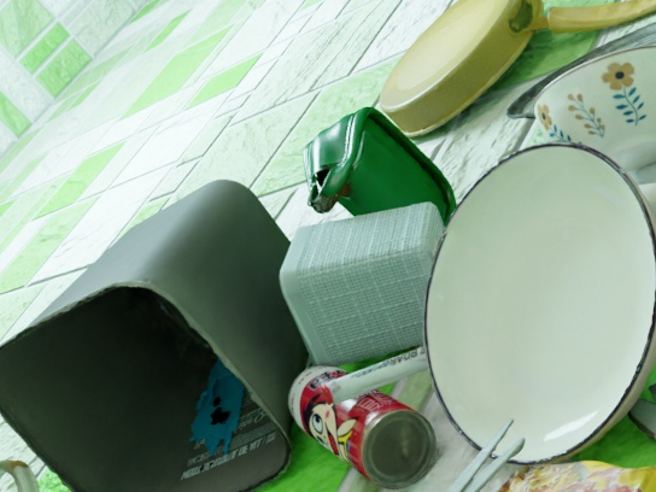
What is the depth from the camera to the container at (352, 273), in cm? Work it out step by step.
Edges: (279, 278), (430, 278)
Physical size across the line of sight ≈ 11.2 cm
Size in the image = 430 - 279 = 151 px
Focal length ≈ 1110 px
Depth = focal length · physical size / size in the image = 1110 · 11.2 / 151 = 82.3 cm
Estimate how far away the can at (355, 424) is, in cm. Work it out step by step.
Edges: (292, 384), (431, 466)
Physical size across the line of sight ≈ 11.0 cm
Size in the image = √((431 - 292)² + (466 - 384)²) = 161 px
Depth = focal length · physical size / size in the image = 1110 · 11.0 / 161 = 75.8 cm
